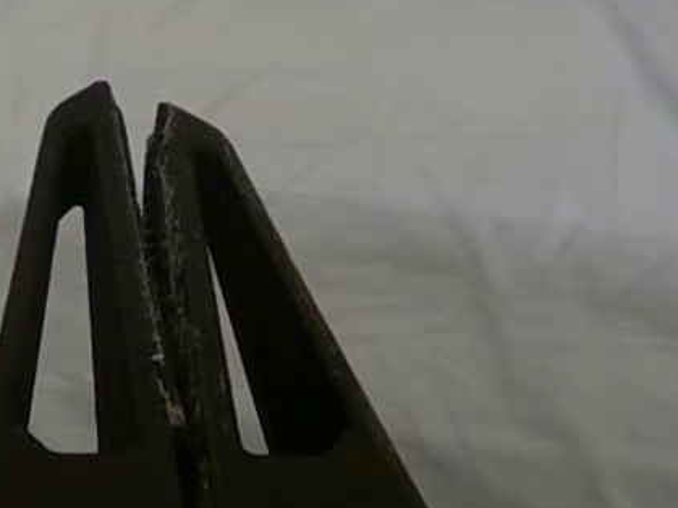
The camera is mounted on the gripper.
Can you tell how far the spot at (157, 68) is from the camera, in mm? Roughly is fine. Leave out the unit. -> 258
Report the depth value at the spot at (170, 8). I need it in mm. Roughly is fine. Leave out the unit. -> 267
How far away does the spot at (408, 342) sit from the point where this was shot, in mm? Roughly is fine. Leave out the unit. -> 277
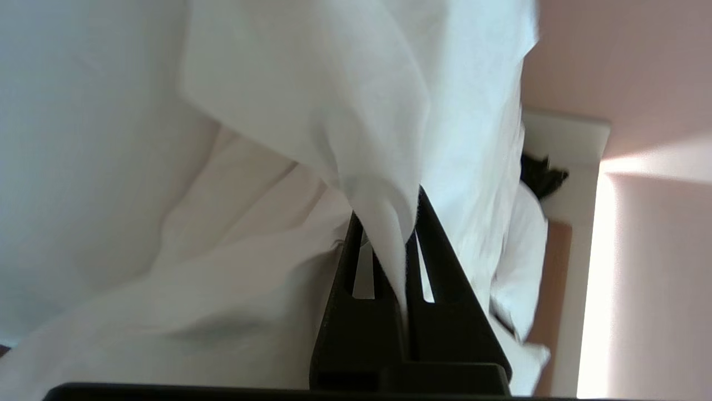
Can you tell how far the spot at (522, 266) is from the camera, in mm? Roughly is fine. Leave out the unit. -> 1789
